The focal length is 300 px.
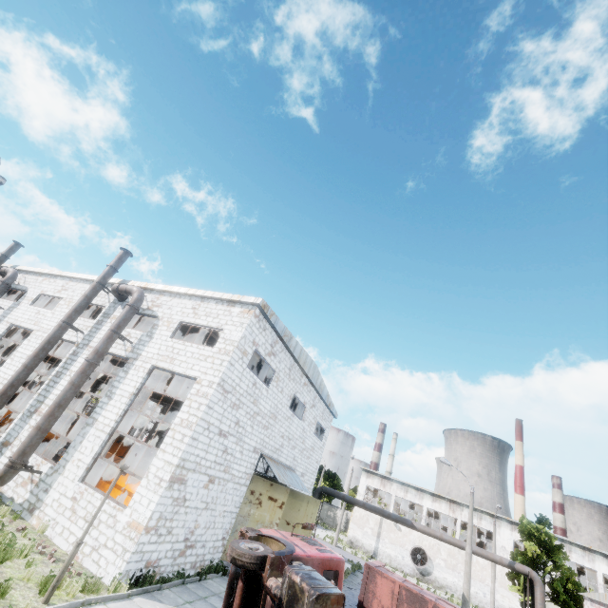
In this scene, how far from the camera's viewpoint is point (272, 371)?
57.3 ft

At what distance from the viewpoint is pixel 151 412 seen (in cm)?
6331

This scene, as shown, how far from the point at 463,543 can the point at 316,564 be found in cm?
2189

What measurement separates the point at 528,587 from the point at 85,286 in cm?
3723

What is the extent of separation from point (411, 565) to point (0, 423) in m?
45.3

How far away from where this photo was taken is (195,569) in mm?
13117

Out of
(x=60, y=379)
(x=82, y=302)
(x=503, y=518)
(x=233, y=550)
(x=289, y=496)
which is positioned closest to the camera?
(x=233, y=550)

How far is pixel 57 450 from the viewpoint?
17344 millimetres

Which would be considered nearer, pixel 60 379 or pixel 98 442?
pixel 98 442

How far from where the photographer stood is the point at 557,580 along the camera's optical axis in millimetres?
22734

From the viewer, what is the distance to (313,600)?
620cm

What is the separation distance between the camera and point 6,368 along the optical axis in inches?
692

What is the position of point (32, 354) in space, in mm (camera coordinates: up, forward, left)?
(-2604, 15578, 13899)

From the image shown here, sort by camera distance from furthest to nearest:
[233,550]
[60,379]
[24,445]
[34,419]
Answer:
[60,379]
[34,419]
[24,445]
[233,550]

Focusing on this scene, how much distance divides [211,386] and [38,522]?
7.92m

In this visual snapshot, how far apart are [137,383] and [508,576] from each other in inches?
1180

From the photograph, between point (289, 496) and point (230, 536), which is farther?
point (289, 496)

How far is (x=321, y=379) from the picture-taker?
23891mm

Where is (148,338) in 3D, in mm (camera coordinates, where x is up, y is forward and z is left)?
(-1790, 15695, 8019)

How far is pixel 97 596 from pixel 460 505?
147ft

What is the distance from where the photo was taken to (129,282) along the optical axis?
18672 mm

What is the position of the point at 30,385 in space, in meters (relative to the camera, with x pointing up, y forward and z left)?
(-20.06, 75.06, 67.44)

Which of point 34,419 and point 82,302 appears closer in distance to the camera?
point 34,419
